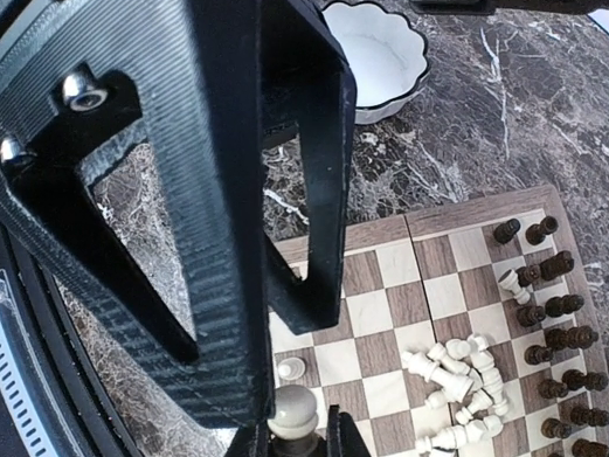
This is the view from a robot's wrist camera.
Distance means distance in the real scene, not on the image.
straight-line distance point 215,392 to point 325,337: 23 cm
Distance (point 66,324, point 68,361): 4 cm
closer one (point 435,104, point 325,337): point 325,337
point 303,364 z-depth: 28 cm
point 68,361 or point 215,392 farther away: point 68,361
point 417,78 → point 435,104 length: 5 cm
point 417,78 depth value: 32 cm
